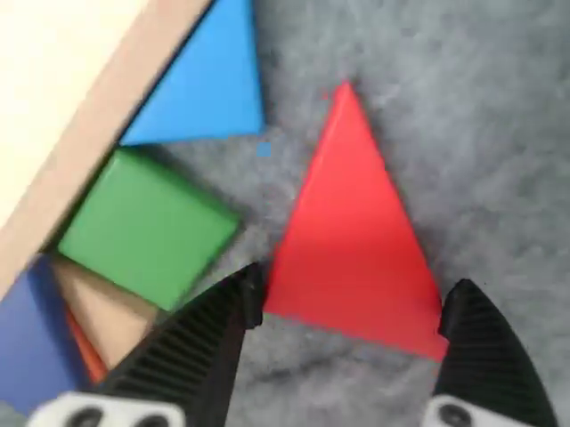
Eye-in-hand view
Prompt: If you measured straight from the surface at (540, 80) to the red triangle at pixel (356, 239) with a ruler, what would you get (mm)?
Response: around 62 millimetres

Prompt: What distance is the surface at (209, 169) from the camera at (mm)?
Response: around 111 millimetres

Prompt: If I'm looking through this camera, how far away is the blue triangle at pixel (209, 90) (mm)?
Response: around 96 millimetres

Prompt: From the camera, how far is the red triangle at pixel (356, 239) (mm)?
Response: around 115 millimetres

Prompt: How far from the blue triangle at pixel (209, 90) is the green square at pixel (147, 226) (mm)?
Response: around 39 millimetres

